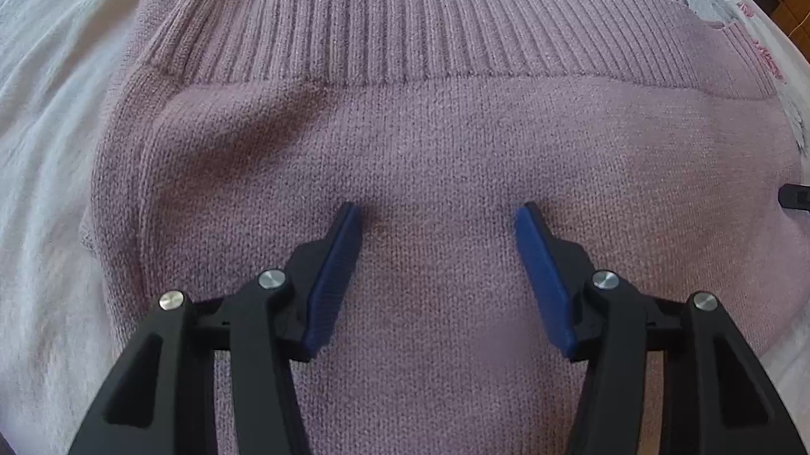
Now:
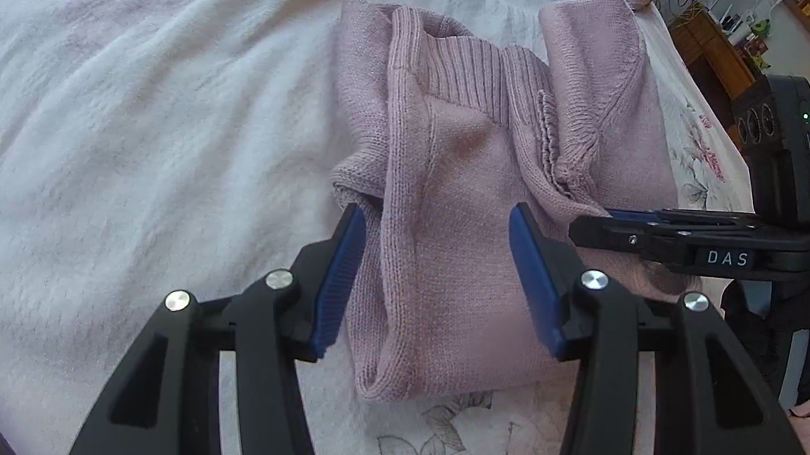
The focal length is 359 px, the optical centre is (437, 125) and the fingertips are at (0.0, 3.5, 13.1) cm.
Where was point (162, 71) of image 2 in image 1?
out of view
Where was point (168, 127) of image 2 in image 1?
out of view
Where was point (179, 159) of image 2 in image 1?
out of view
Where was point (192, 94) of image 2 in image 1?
[1, 172]
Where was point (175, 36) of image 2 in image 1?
out of view
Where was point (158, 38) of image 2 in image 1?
out of view
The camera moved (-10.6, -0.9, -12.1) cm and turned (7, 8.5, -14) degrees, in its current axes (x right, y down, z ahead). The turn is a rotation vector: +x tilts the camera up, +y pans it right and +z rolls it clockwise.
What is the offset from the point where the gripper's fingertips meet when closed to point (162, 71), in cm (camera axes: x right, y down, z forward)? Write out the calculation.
In image 1: out of view, so can't triangulate
Depth ≈ 14.9 cm
Right of the camera ≈ -14.8 cm
Down from the camera ≈ -2.9 cm
Offset = (right, down, depth) − fingertips = (-14.8, -2.9, 14.9) − (0.0, 3.5, 13.1) = (-14.8, -6.4, 1.8) cm
Would the fingertips close on that exact spot? no
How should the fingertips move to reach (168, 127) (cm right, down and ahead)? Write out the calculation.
In image 1: out of view, so can't triangulate
Depth ≈ 13.9 cm
Right of the camera ≈ -13.2 cm
Down from the camera ≈ 0.1 cm
Offset = (right, down, depth) − fingertips = (-13.2, 0.1, 13.9) − (0.0, 3.5, 13.1) = (-13.2, -3.4, 0.8) cm
Would the fingertips close on that exact spot? no
